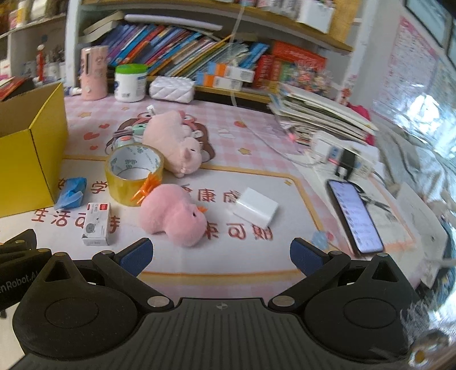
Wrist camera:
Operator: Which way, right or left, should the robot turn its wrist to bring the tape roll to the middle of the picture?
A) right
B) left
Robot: B
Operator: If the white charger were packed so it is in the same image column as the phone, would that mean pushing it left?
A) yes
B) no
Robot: B
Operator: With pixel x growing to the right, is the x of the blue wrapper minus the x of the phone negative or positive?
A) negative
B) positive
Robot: A
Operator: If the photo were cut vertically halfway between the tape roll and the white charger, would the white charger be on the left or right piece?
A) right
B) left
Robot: A
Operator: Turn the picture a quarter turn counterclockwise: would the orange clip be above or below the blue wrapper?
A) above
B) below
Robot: A
